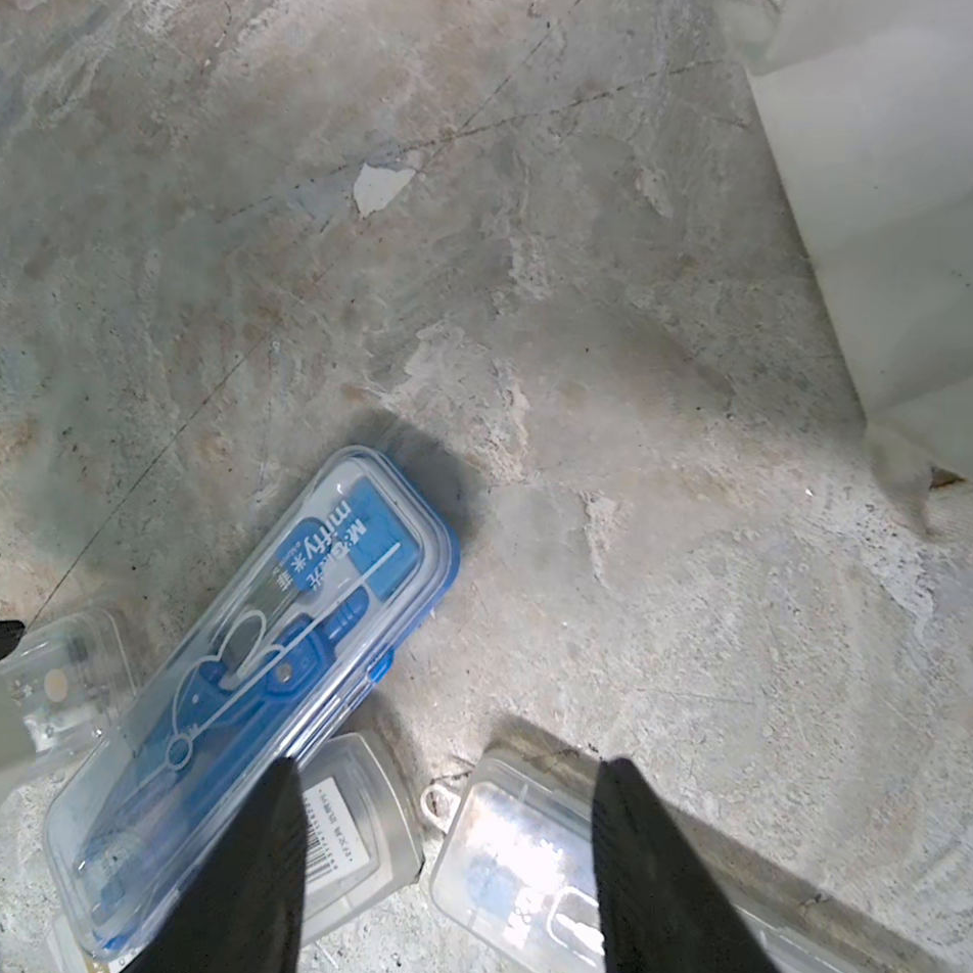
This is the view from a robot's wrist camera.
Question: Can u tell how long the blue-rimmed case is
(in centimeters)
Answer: 17.1

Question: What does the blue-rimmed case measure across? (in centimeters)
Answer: 5.2

